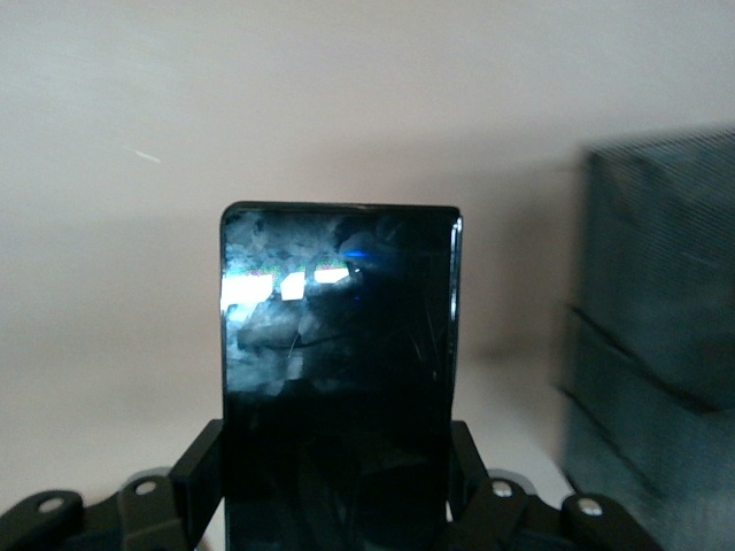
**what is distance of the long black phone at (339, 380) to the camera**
5.8 inches

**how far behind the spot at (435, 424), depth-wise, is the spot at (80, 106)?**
5.6 inches

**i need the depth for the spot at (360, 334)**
5.8 inches

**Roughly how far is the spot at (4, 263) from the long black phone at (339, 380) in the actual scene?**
12.2 inches

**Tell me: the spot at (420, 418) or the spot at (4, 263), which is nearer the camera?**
the spot at (420, 418)

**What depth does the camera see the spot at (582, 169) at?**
13.7 inches

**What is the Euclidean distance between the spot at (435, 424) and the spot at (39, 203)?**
12.4 inches

